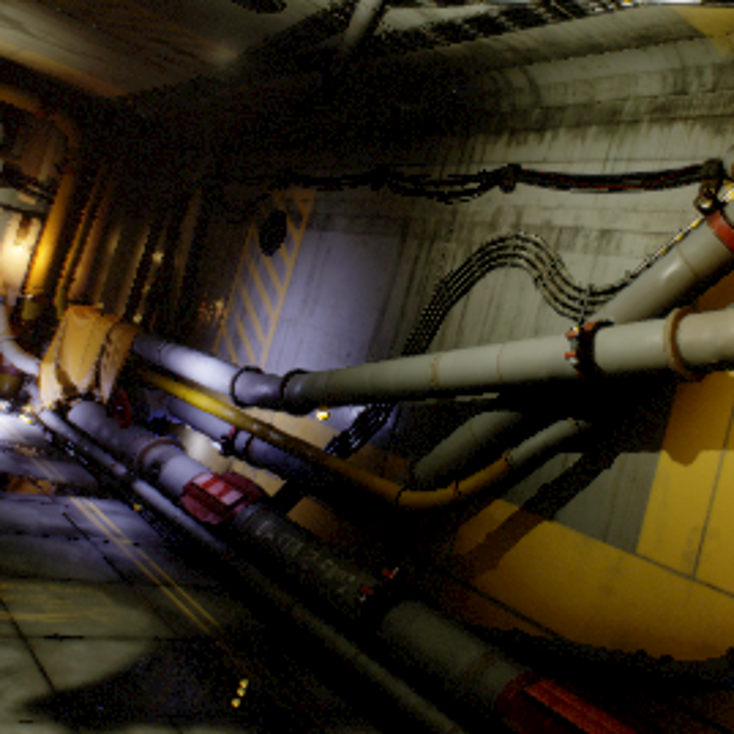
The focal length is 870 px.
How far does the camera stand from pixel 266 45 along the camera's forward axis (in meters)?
12.3

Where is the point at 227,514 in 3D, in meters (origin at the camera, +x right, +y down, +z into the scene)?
(-1.83, 1.94, 12.25)

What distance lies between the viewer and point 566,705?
24.2ft

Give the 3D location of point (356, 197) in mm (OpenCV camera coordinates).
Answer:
(-137, -2754, 13852)

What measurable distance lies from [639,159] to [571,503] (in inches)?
150

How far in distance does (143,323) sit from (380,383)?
10505 millimetres

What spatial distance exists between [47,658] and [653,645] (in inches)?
207

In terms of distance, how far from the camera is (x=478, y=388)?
9.07 meters

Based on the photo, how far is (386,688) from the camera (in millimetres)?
8347

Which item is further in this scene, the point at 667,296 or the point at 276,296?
the point at 276,296

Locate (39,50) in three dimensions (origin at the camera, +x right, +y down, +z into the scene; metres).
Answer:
(-6.43, -6.33, 17.31)

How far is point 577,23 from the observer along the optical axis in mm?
8961

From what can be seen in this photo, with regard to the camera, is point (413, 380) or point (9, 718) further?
point (413, 380)

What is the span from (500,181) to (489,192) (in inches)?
10.3

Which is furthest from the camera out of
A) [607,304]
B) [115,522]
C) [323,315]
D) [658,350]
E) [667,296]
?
[323,315]

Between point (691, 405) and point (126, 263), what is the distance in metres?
16.2

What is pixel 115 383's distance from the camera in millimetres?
16635

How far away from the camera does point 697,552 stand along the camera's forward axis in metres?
7.90

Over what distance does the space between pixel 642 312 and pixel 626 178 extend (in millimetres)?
2029

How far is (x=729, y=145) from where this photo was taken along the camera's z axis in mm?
8404

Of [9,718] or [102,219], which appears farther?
[102,219]

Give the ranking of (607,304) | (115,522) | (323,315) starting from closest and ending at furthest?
(607,304), (115,522), (323,315)

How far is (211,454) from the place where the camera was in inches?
622
